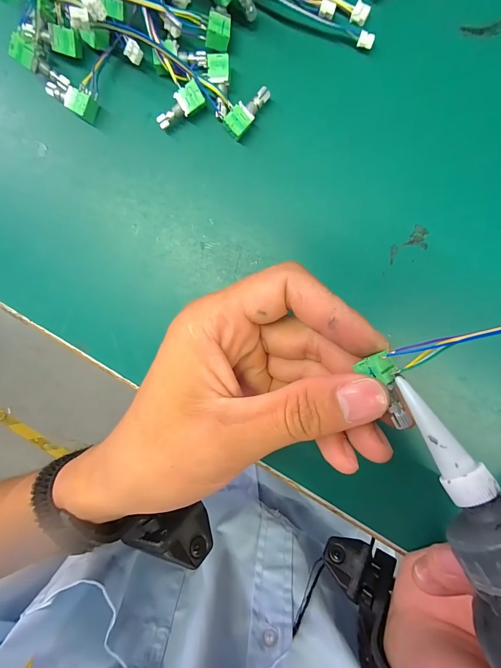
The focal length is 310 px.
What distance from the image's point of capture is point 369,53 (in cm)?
16.4

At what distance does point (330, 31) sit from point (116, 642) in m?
0.358

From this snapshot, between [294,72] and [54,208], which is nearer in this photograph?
[294,72]

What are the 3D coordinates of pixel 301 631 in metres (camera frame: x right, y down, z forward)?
(0.034, 0.198, 0.205)

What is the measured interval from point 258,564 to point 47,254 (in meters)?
0.672

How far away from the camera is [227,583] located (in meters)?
0.222

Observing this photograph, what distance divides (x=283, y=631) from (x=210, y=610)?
0.051 meters

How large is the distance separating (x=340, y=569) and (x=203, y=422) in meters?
0.176

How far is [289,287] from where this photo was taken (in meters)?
0.123

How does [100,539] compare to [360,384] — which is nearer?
[360,384]

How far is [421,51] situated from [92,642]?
383 mm

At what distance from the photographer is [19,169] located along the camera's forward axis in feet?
1.798

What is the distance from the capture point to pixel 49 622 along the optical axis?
6.42 inches

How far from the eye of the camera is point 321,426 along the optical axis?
0.375 feet

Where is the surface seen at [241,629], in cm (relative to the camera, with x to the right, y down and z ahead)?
(-0.6, 19.5, 20.3)

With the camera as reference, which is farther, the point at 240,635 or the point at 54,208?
the point at 54,208

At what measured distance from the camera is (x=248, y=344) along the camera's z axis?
13.6 centimetres

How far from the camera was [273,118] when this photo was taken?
17.6cm

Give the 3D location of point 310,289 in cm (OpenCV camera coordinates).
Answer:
(2.4, -1.8, 12.1)

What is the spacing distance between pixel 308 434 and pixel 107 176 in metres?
0.778

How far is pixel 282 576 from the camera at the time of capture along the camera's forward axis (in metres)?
0.235

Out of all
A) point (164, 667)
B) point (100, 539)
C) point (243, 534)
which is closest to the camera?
point (100, 539)

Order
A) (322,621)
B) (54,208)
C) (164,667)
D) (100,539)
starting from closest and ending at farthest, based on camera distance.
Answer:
(100,539) → (164,667) → (322,621) → (54,208)
